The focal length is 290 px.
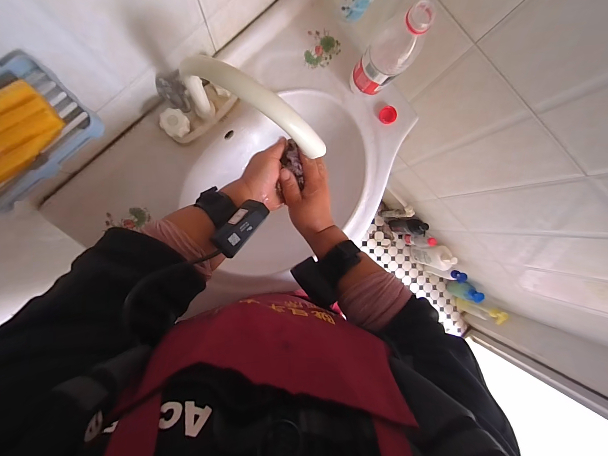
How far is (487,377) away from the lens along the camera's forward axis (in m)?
1.320

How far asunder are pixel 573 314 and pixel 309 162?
3.273 feet

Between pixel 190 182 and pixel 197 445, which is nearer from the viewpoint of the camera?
pixel 197 445

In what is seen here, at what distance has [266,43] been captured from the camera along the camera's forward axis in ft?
1.639

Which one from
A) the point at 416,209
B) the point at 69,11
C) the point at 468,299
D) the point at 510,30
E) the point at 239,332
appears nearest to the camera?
the point at 239,332

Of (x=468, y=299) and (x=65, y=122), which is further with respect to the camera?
(x=468, y=299)

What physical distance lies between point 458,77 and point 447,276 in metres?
0.950

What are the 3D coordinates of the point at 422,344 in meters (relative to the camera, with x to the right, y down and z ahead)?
(0.130, 0.127, 0.314)

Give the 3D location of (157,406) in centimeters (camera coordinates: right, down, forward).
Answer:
(-8.6, 10.5, 17.5)

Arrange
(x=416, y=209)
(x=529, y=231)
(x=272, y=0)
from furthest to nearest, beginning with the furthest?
1. (x=416, y=209)
2. (x=529, y=231)
3. (x=272, y=0)

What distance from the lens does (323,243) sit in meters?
0.405

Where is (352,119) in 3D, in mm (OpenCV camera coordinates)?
(93, -206, 539)

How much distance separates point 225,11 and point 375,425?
1.740ft

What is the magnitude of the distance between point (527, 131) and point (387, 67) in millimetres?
307

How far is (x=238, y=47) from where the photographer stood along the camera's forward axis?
0.488 meters

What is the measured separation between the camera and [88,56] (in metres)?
0.319

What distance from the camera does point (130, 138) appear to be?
1.555 ft

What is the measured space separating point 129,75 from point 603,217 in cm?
82.7

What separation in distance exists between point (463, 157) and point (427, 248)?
0.595 meters

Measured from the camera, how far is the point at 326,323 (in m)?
0.301

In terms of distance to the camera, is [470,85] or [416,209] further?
[416,209]

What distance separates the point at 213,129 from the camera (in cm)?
50.5

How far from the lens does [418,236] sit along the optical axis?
1240mm
